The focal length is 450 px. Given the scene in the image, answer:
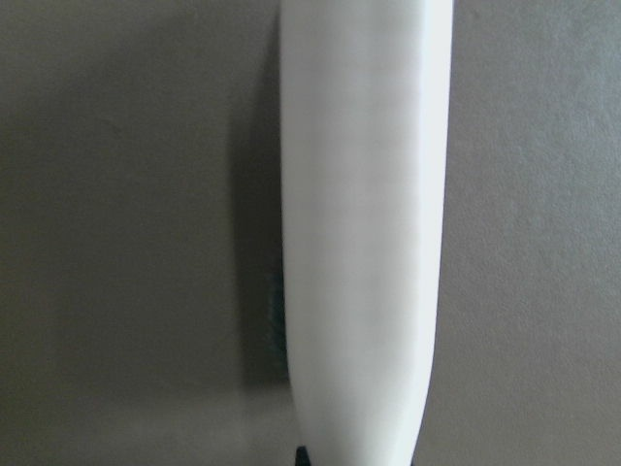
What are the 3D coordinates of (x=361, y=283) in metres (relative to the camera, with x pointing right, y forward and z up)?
(0.013, 0.120, -0.014)

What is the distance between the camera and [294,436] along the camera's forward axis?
0.563 ft

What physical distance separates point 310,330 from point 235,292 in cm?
5.1

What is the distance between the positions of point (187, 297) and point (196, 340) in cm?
1.6

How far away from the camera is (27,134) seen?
0.528 feet

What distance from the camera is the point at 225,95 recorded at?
0.16 metres

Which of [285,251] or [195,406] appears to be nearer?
[285,251]

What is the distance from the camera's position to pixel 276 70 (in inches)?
6.42

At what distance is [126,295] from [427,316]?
10.8cm

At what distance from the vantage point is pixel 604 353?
17.5 cm

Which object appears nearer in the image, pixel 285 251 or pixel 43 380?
pixel 285 251

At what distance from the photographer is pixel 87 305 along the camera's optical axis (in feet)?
0.54

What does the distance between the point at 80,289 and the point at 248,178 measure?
0.245 feet

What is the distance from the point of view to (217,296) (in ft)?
0.55

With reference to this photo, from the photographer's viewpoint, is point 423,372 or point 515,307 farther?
point 515,307

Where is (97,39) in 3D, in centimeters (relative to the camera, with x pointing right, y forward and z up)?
(-7.7, 16.0, 6.9)

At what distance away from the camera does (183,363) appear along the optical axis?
0.552ft

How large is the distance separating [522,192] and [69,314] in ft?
0.57

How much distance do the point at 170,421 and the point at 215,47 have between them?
0.14 meters

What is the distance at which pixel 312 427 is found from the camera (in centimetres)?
12.5

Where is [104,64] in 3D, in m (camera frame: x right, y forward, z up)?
(-0.074, 0.161, 0.060)
